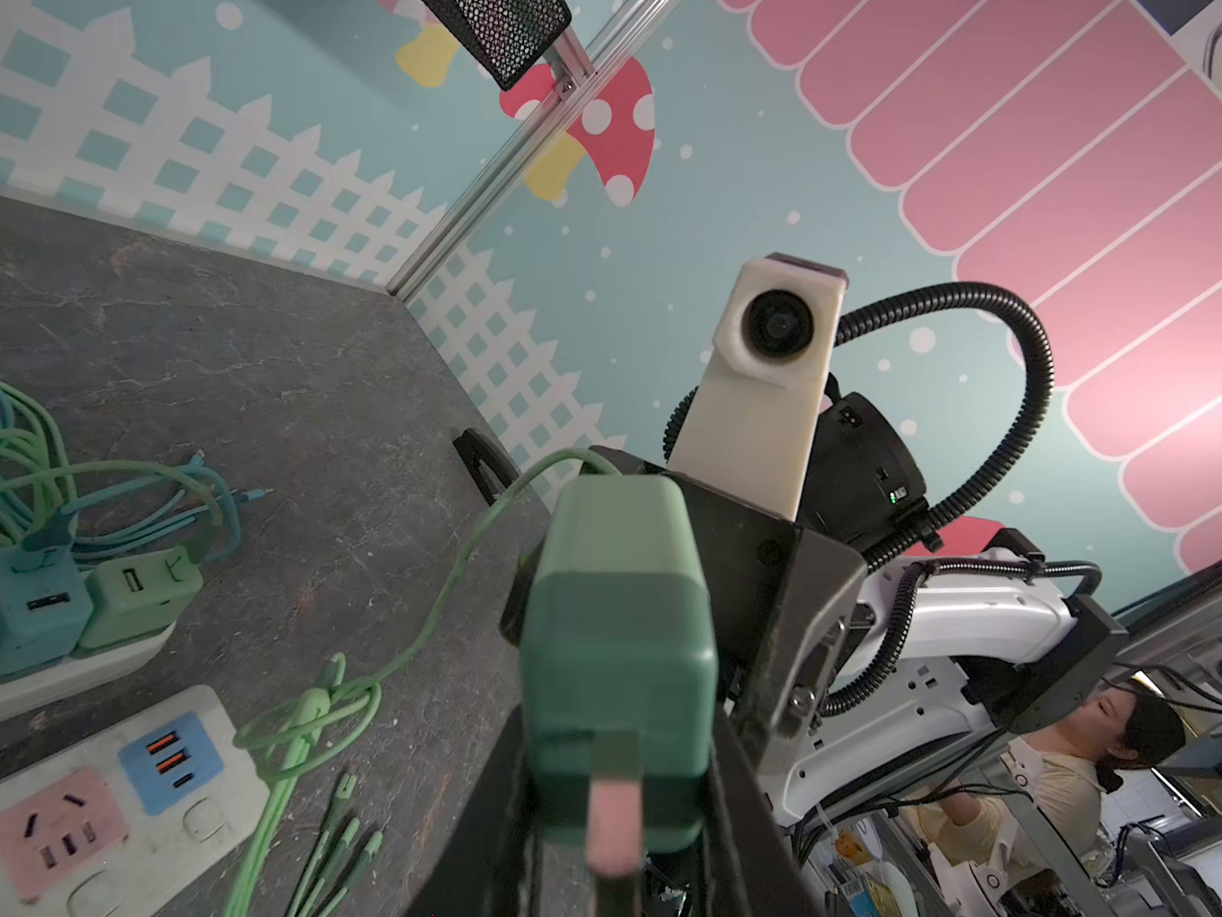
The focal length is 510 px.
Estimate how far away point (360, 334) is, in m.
0.67
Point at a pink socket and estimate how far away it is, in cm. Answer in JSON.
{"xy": [58, 834], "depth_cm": 20.9}
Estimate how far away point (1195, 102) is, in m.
0.58
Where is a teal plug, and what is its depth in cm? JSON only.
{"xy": [24, 612], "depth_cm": 20.8}
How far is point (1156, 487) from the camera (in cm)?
62.0
